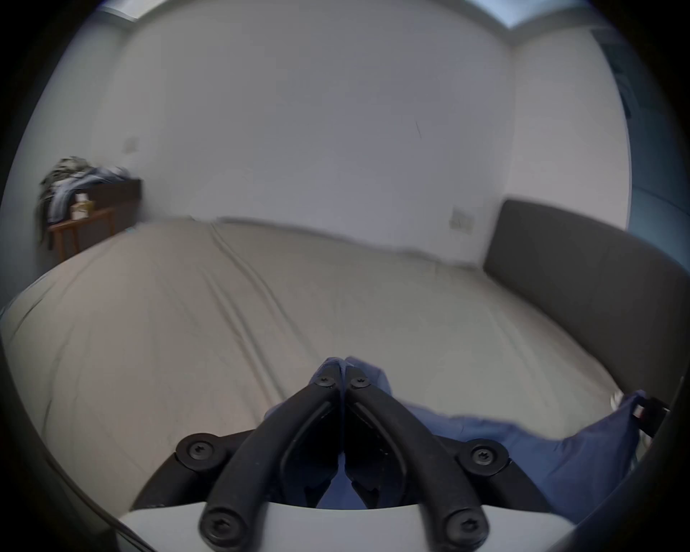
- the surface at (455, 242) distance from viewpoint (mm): 1108
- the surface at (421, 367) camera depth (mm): 316
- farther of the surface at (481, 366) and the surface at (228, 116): surface at (228, 116)
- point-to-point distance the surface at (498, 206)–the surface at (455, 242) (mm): 407
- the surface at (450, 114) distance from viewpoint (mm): 797
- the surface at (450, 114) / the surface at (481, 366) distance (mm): 1221
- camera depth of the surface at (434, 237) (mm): 1093
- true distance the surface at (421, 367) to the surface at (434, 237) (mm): 948
